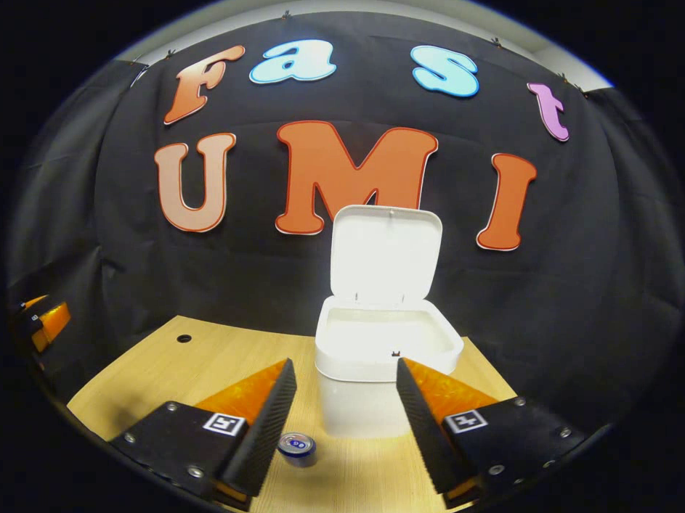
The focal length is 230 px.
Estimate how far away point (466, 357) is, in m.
0.60
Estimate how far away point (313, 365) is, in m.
0.58
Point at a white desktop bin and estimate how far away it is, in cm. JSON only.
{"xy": [380, 321], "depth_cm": 43.0}
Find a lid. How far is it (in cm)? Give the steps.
Location: (386, 236)
Opposite edges: (331, 251), (437, 258)
Span in the image = √((437 − 331)² + (258 − 251)²) = 106 px
True span ≈ 19.5 cm
Distance = focal length × true span / span in the image = 230 × 19.5 / 106 = 42.3 cm
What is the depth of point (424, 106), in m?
0.40
